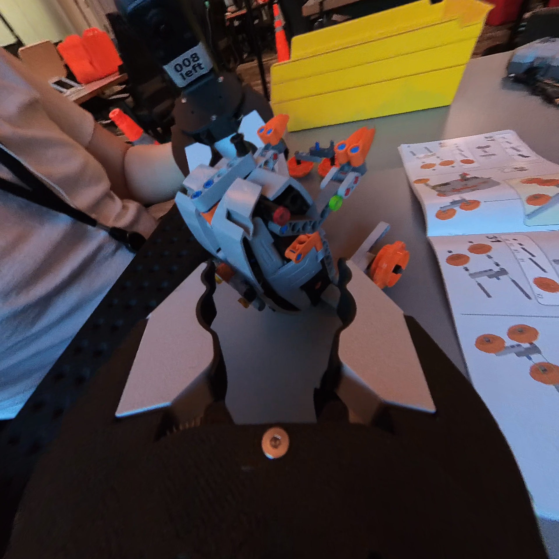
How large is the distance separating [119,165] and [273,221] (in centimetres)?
40.8

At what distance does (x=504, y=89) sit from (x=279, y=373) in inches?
21.14

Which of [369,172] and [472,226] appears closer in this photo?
[472,226]

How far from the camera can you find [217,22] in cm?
262.0

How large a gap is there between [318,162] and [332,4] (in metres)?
1.381

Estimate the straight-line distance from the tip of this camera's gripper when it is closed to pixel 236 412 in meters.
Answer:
0.109

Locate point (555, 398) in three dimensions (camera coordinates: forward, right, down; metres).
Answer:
(0.129, 0.152, 0.065)

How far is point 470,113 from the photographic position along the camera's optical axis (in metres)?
0.340

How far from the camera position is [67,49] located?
2.053 metres

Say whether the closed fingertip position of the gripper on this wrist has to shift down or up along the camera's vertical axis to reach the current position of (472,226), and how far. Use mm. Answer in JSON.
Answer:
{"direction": "up", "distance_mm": 34}

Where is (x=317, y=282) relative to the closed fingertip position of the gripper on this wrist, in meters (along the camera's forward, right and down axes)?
(0.000, 0.026, 0.015)

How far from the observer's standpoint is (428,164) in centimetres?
28.5

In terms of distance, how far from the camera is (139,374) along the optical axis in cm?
6.9

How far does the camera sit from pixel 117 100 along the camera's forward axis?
197.7cm

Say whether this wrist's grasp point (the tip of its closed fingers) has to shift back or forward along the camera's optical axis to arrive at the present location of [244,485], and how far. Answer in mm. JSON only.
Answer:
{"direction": "back", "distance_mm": 109}

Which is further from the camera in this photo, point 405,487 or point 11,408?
point 11,408

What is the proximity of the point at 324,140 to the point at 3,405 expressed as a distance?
1.817 feet

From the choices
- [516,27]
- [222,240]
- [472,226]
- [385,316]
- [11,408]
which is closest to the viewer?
[385,316]

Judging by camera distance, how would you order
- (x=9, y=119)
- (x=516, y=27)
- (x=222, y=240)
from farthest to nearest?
(x=516, y=27) → (x=9, y=119) → (x=222, y=240)

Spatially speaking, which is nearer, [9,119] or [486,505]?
[486,505]

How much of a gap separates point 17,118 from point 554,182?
0.529 meters

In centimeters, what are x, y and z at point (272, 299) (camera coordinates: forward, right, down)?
(14.1, -0.4, 1.2)

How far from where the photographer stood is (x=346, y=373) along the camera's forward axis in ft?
0.227

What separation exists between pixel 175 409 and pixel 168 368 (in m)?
0.013

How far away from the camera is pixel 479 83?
1.295 feet

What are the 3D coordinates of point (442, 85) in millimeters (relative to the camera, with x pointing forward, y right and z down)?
(348, 242, -288)

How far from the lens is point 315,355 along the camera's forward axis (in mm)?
174
